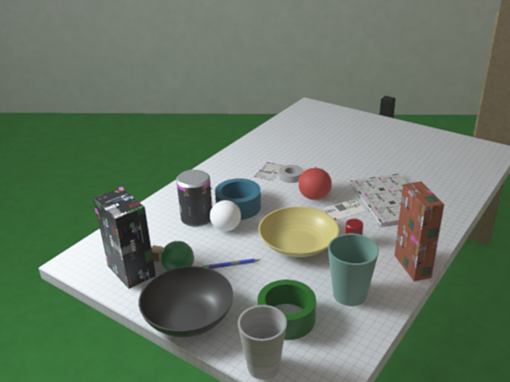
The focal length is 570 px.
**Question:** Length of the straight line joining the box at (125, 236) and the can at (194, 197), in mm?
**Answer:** 222

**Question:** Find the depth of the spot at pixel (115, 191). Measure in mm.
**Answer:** 1099

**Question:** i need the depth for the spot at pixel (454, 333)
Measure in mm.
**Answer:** 2238

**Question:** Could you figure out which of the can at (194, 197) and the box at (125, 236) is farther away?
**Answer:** can

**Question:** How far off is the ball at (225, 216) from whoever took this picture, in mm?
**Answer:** 1219

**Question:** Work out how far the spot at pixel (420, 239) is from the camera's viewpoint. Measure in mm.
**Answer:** 1048

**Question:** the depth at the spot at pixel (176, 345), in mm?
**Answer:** 984

